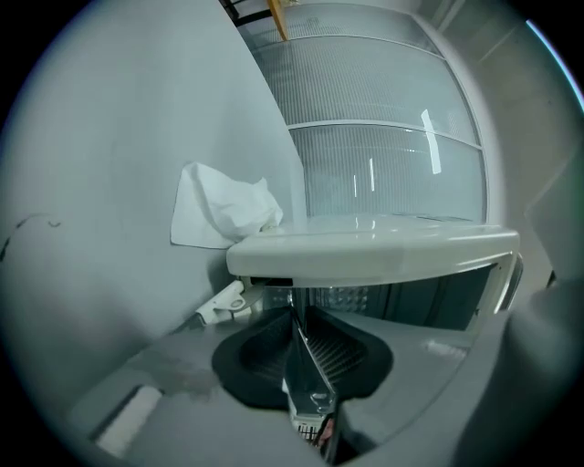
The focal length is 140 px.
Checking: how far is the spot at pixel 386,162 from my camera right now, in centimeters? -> approx. 70.5 cm
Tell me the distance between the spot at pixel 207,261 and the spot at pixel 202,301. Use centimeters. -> approx. 2.8 cm
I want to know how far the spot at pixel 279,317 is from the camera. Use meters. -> approx. 0.084 m
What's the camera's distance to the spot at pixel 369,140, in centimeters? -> approx. 69.8 cm
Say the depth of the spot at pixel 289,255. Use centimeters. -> approx. 7.1 cm
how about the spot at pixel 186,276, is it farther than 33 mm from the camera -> yes
